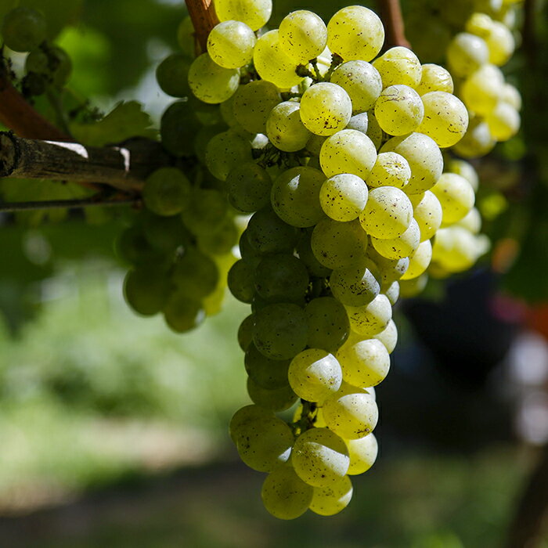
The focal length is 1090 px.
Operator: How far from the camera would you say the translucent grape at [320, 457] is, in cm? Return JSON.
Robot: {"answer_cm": 27.1}
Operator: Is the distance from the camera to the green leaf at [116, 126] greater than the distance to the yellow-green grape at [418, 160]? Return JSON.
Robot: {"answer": true}
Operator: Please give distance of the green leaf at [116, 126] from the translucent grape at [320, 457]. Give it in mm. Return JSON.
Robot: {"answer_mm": 138}
